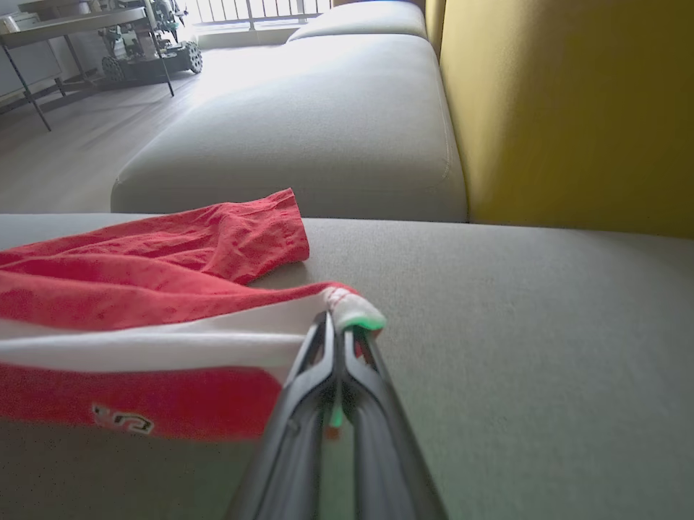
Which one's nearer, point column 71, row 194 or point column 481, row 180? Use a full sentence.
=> Depth-wise, of point column 71, row 194 and point column 481, row 180, the nearer is point column 481, row 180.
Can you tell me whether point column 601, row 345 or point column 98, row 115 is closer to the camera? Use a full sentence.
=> Point column 601, row 345 and point column 98, row 115 differ in depth, and the closer of them is point column 601, row 345.
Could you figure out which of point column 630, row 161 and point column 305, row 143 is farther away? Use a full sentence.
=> Looking at point column 630, row 161 and point column 305, row 143, the one further back is point column 305, row 143.
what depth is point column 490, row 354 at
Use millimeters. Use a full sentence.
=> The estimated depth of point column 490, row 354 from the camera is 223mm.
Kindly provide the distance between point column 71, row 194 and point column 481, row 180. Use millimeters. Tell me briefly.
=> Straight-line distance, point column 71, row 194 to point column 481, row 180: 1408mm.
